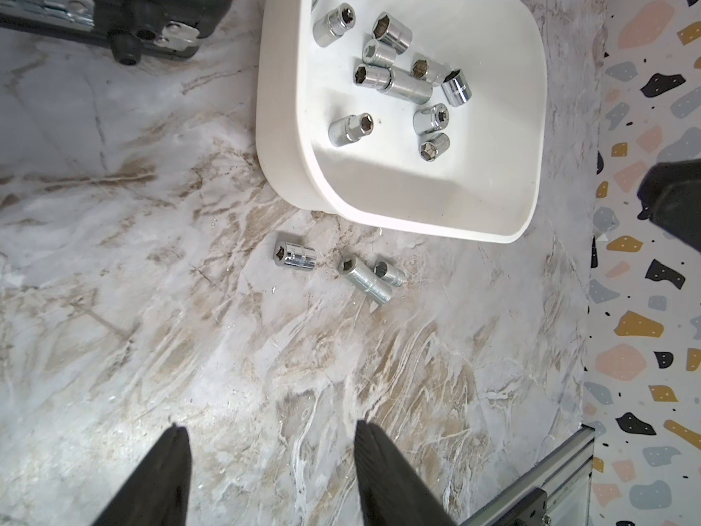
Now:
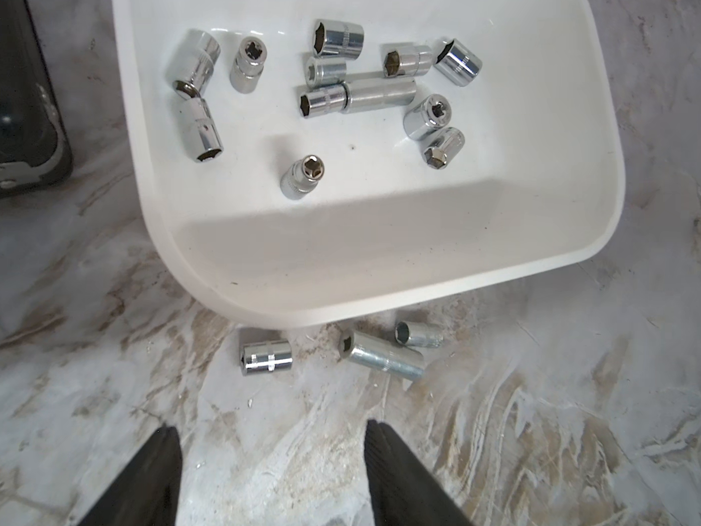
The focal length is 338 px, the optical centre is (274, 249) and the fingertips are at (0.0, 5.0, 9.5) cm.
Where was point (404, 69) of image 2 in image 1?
[426, 77]
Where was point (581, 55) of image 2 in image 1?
[533, 113]
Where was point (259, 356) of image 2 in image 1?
[296, 254]
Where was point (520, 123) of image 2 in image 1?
[483, 147]
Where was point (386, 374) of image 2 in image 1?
[363, 296]
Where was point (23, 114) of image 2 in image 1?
out of view
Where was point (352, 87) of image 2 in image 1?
[395, 75]
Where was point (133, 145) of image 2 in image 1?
[301, 49]
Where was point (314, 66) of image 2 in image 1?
[374, 46]
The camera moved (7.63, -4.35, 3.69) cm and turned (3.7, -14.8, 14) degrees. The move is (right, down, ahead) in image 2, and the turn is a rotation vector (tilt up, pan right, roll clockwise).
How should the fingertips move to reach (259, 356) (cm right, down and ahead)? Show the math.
Same point in image 1: (296, 254)
Lens distortion: small
Corrected for the turn = (296, 254) rotated by (-3.7, 14.8, -14) degrees = (390, 260)
Disparity in x = 390 - 259 = 131 px
Pixels from centre = 390 - 274 = 116 px
Depth = (focal length * move right - pixels from centre * move ahead) / disparity = (338 * 7.63 - 116 * 3.69) / 131 = (2578.94 - 428.04) / 131 = 2150.9 / 131 = 16.4 cm
Right of the camera ~ -0.7 cm
Down from the camera ~ 4.8 cm
From the fingertips = (right, down, depth) - fingertips = (-0.7, 4.8, 16.4) - (0.0, 5.0, 9.5) = (-0.7, -0.2, 6.9) cm
Between the fingers? no
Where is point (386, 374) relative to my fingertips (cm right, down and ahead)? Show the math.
Same point in image 1: (363, 296)
Lens distortion: small
Corrected for the turn = (363, 296) rotated by (-3.7, 14.8, -14) degrees = (479, 288)
Disparity in x = 479 - 386 = 93 px
Pixels from centre = 479 - 274 = 205 px
Depth = (focal length * move right - pixels from centre * move ahead) / disparity = (338 * 7.63 - 205 * 3.69) / 93 = (2578.94 - 756.45) / 93 = 1822.49 / 93 = 19.6 cm
Right of the camera ~ 6.5 cm
Down from the camera ~ 6.7 cm
From the fingertips = (right, down, depth) - fingertips = (6.5, 6.7, 19.6) - (0.0, 5.0, 9.5) = (6.5, 1.7, 10.1) cm
Between the fingers? no
